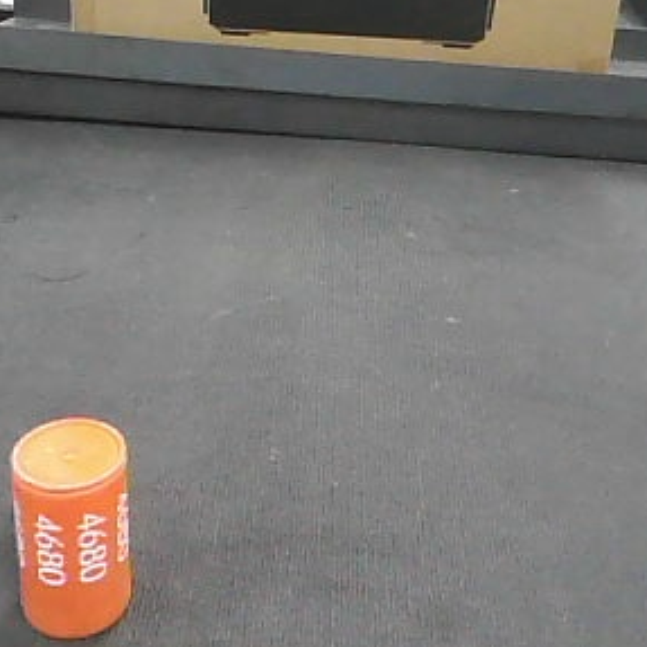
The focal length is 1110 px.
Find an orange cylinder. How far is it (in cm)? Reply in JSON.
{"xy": [73, 463], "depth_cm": 44.6}
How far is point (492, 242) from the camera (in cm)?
81.4
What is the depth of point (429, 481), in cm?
57.0
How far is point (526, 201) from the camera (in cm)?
88.3
